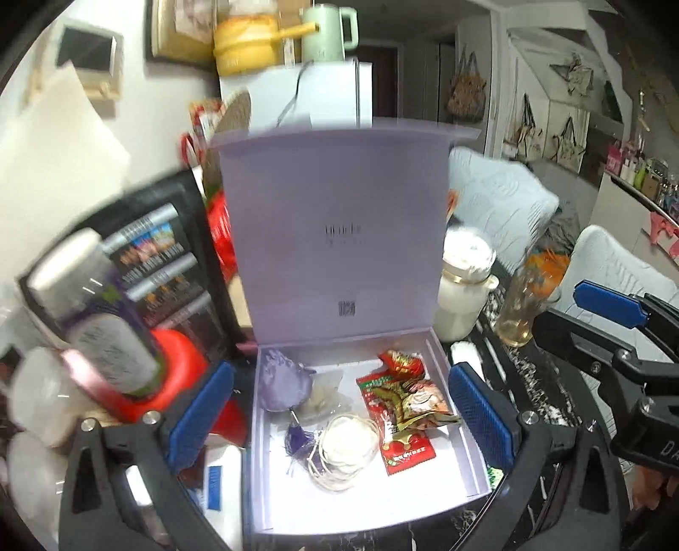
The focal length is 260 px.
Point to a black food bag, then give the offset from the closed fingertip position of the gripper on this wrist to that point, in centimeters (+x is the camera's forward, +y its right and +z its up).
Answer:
[161,271], offset (7.8, -17.0, 4.9)

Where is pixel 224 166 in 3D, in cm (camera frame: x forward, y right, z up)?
(20.3, -10.4, 11.0)

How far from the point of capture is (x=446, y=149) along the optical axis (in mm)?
211

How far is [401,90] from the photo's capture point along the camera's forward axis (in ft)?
8.903

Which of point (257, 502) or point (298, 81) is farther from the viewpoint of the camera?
point (298, 81)

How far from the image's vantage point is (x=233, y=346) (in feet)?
1.042

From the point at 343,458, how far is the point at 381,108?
3864mm

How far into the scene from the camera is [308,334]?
0.977 ft

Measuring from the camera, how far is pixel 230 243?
352 millimetres

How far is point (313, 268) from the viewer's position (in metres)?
0.259

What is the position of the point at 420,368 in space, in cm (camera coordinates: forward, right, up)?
(28.7, 9.8, -9.8)

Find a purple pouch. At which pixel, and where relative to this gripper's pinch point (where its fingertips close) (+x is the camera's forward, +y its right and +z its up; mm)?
(283, 381), offset (131, -58, -67)

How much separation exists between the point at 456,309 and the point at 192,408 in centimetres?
30.7

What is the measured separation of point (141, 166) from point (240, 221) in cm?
39.7

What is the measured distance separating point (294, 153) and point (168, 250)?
0.149 meters

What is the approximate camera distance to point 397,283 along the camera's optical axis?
27.7 centimetres

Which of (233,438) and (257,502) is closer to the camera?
(257,502)

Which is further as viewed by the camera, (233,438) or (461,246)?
(461,246)

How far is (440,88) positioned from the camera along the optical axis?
2.077m

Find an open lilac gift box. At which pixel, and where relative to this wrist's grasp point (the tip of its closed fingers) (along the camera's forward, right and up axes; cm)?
[475,479], offset (5.2, 14.0, -16.1)
